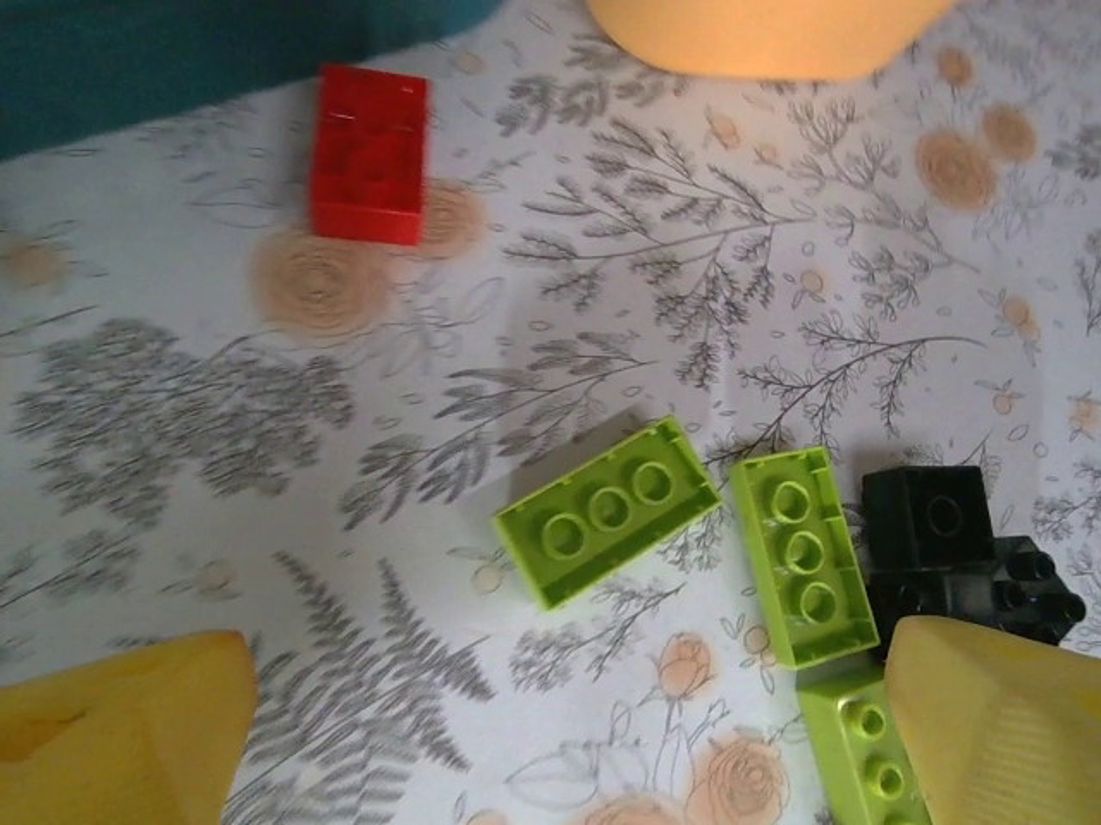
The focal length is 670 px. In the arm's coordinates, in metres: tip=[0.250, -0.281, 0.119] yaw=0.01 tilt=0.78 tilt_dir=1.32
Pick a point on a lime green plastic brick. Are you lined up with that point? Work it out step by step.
Lime green plastic brick: pixel (582, 525)
Going straight down, the gripper lands at: (476, 638)
Gap right in the picture ≈ 0.028 m
Gap up in the picture ≈ 0.031 m
Picture right, in the arm's axes = (cos(yaw), sin(yaw)) = (cos(0.01), sin(0.01)) = (1.000, 0.010)
Picture up, in the arm's axes = (-sin(yaw), cos(yaw)) = (-0.010, 1.000)
Move = gap right × picture right + gap up × picture up = 0.028 × (1.000, 0.010) + 0.031 × (-0.010, 1.000) = (0.028, 0.031) m
Target = tip + move = (0.250, -0.281) + (0.028, 0.031) = (0.278, -0.250) m
Distance to move = √(0.028² + 0.031²) = 0.042 m
Lined up (within 0.02 m)? 0.042 ≥ 0.02, so no
